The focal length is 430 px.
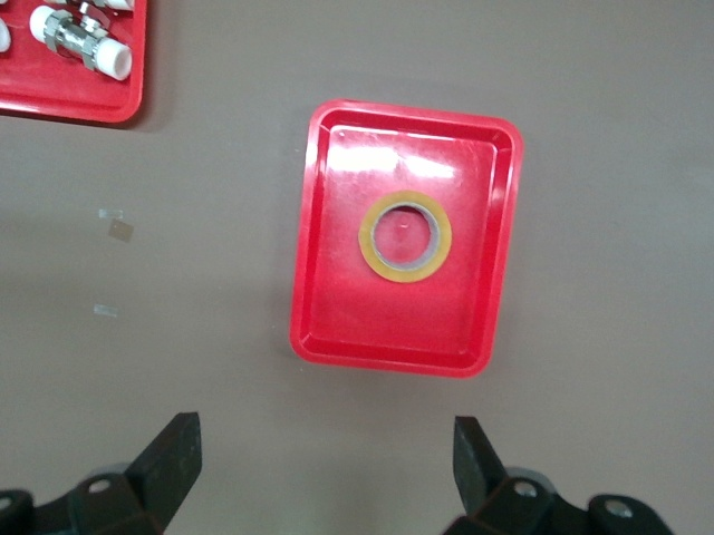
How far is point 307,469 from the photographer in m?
0.610

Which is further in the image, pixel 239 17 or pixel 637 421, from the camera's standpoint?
pixel 637 421

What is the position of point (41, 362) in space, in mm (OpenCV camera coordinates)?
(-437, 129, 588)

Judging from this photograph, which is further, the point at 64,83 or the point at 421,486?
the point at 421,486

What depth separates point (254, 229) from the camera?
566mm

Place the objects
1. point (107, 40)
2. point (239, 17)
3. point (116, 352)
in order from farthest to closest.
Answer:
1. point (116, 352)
2. point (239, 17)
3. point (107, 40)

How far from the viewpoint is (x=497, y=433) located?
604 mm

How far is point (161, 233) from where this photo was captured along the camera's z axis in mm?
566

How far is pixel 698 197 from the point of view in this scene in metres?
0.562

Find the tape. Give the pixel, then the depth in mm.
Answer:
(405, 236), 568 mm

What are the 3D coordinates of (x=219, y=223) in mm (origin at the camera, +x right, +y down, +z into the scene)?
(-184, -60, 564)

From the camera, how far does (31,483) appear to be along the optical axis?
2.002 feet

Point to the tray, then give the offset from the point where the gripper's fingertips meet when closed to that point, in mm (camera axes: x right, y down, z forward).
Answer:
[324, 323], offset (-37, 14, 418)

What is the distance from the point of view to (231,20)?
0.531 meters

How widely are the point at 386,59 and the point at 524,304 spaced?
1.202 feet

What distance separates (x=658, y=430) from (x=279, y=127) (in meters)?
0.669

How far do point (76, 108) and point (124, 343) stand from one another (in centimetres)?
30.6

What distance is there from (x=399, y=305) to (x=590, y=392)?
0.296 meters

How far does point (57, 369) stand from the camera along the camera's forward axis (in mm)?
589
